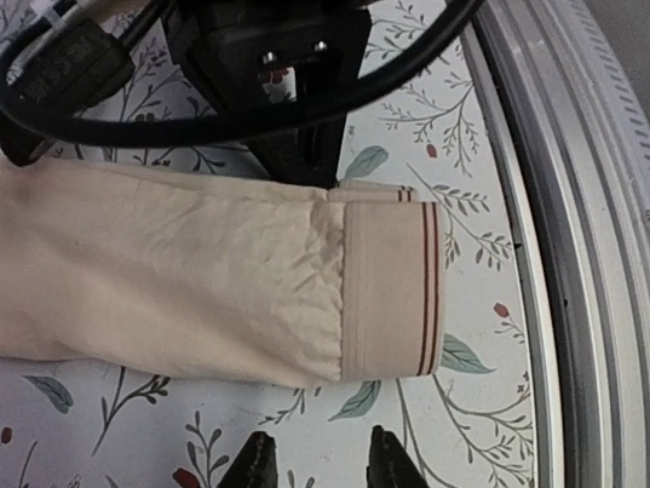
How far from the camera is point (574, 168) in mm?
219

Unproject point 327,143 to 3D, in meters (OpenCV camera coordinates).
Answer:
(0.001, -0.041, 0.167)

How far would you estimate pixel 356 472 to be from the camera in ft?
0.487

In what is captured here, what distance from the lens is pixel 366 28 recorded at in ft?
0.471

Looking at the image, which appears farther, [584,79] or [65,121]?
[584,79]

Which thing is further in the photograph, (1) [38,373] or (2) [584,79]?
(2) [584,79]

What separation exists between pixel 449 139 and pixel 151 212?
15.3 centimetres

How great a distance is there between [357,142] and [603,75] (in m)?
0.230

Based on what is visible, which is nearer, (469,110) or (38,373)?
(38,373)

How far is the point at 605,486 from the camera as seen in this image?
0.155 metres

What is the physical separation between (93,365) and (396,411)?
0.126 metres

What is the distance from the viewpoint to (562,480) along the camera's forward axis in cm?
17.2

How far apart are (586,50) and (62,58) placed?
1.169ft

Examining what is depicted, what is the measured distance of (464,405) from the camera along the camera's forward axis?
6.43 inches

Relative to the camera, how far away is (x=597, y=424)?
0.554ft

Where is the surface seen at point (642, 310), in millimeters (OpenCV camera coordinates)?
(187, 40, 192)

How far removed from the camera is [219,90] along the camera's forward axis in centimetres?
13.4

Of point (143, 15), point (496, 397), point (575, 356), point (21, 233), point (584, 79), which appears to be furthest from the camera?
point (584, 79)

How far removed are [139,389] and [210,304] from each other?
0.157 ft

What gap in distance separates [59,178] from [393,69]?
0.471 feet

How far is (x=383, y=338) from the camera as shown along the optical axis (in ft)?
0.452

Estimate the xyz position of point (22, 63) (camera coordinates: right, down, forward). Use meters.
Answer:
(-0.095, -0.056, 0.097)

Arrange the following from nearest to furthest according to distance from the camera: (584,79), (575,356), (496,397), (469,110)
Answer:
(496,397) < (575,356) < (469,110) < (584,79)
